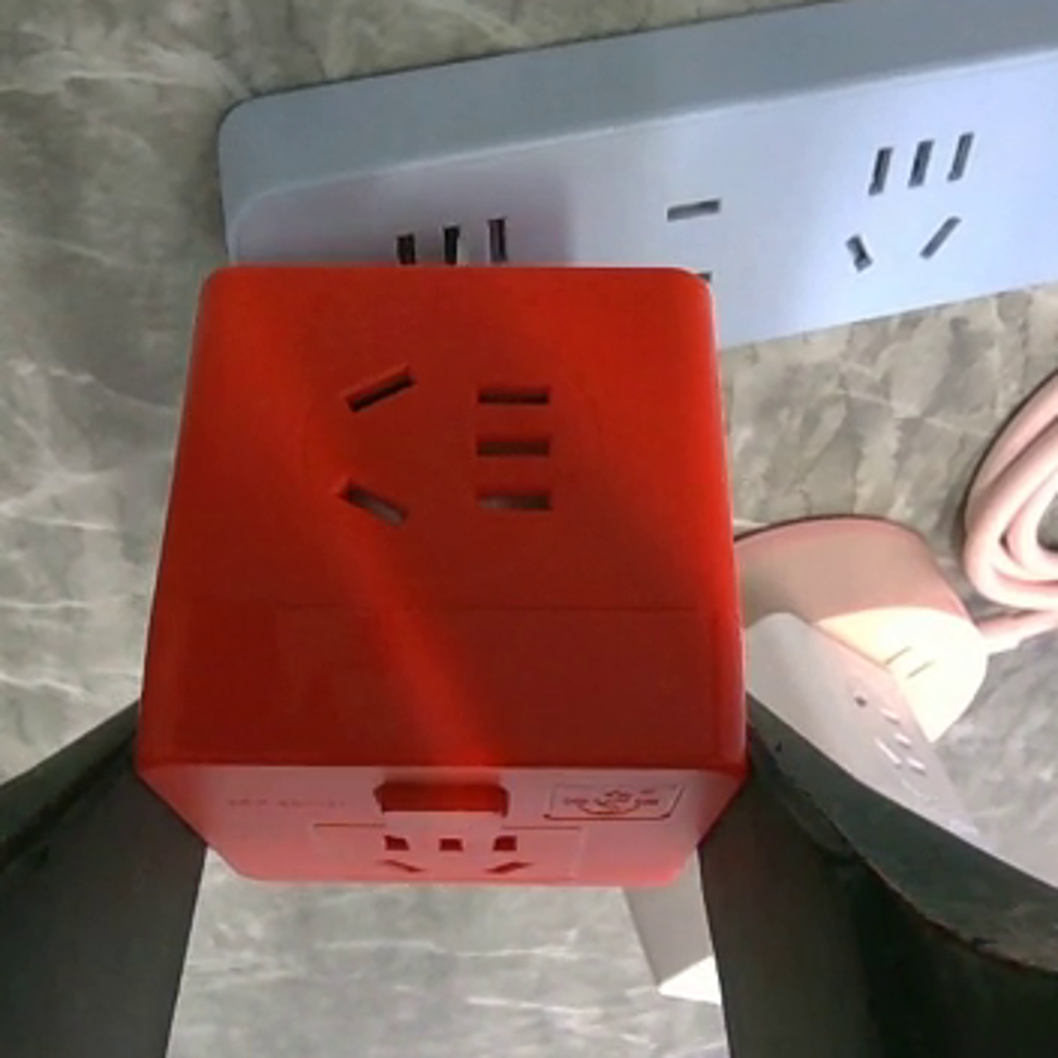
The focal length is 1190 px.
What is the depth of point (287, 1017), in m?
0.439
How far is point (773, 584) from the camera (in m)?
0.265
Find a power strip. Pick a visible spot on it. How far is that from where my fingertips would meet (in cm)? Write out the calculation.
Where the fingertips would meet: pixel (448, 698), depth ≈ 14.9 cm
Power strip: pixel (867, 157), depth ≈ 16.8 cm
Forward = object depth - fingertip depth = 16.8 - 14.9 = 1.9 cm
Right of the fingertips ≈ 5.9 cm
Down from the fingertips ≈ -7.4 cm
Distance = sqrt(forward^2 + right^2 + down^2) = sqrt(1.9^2 + 5.9^2 + (-7.4)^2) = 9.7 cm
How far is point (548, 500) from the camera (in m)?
0.123
